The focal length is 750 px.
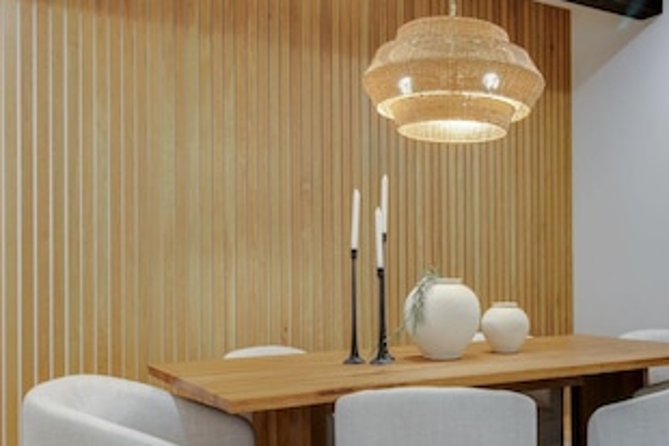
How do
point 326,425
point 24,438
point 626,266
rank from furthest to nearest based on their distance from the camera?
1. point 626,266
2. point 326,425
3. point 24,438

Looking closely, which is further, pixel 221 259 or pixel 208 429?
pixel 221 259

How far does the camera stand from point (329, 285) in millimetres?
4205

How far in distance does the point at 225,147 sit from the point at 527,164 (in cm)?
206

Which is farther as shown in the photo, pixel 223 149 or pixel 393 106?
pixel 223 149

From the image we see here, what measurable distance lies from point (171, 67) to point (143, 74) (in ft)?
0.45

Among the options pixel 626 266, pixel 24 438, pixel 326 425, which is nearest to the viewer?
pixel 24 438

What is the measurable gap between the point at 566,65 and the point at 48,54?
3234mm

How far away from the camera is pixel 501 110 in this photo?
8.72 ft

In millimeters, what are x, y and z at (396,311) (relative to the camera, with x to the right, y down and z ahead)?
(367, 522, 4392)

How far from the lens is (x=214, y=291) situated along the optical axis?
12.9 ft

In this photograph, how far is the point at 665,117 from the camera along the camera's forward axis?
4.37m

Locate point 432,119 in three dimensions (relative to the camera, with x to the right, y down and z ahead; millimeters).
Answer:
(348, -361, 2633)

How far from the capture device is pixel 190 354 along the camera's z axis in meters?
3.84

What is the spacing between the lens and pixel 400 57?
103 inches

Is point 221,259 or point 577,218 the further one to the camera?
point 577,218

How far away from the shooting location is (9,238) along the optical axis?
141 inches

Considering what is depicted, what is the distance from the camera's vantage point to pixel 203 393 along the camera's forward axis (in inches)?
83.4

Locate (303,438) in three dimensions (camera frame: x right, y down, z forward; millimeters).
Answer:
(-93, 677, 2359)

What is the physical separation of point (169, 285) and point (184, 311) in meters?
0.15

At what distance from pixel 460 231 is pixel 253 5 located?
1.78 m

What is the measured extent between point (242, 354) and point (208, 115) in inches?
55.7

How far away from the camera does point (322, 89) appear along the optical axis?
429 cm
